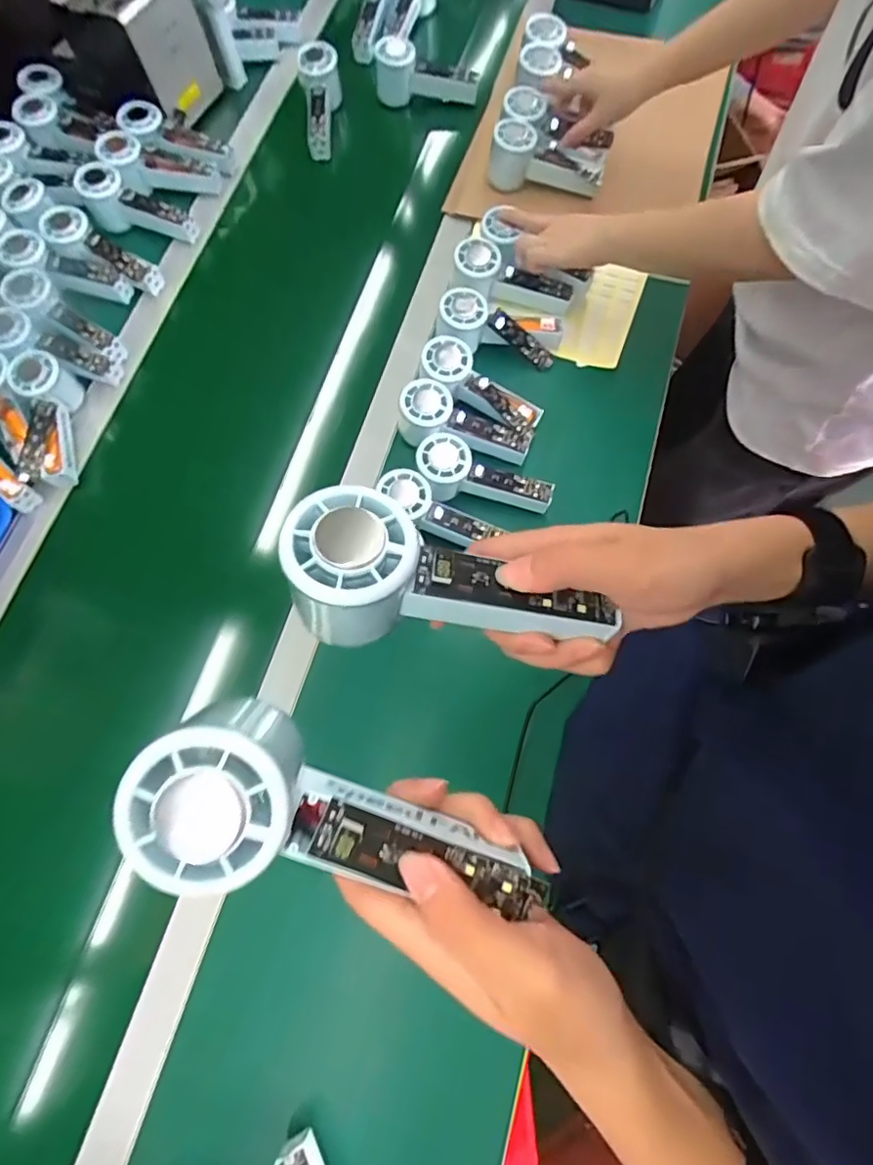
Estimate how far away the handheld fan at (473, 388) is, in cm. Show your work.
Edges: (424, 346), (539, 421)
Actual size ≈ 15.9 cm
Size in pixels = sqrt((539 - 424)^2 + (421 - 346)^2) = 137 px
Focal length ≈ 560 px
Distance from the camera = focal length * actual size / size in pixels = 560 * 15.9 / 137 = 65.0 cm
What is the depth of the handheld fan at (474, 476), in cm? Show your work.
Edges: (416, 447), (545, 512)
Actual size ≈ 15.7 cm
Size in pixels = sqrt((545 - 416)^2 + (512 - 447)^2) = 144 px
Distance from the camera = focal length * actual size / size in pixels = 560 * 15.7 / 144 = 61.1 cm
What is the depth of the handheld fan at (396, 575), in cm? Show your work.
Edges: (297, 612), (612, 604)
Actual size ≈ 14.6 cm
Size in pixels = sqrt((612 - 297)^2 + (612 - 604)^2) = 315 px
Distance from the camera = focal length * actual size / size in pixels = 560 * 14.6 / 315 = 26.0 cm
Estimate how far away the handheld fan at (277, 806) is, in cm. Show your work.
Edges: (116, 844), (543, 877)
Actual size ≈ 16.9 cm
Size in pixels = sqrt((543 - 116)^2 + (877 - 844)^2) = 428 px
Distance from the camera = focal length * actual size / size in pixels = 560 * 16.9 / 428 = 22.1 cm
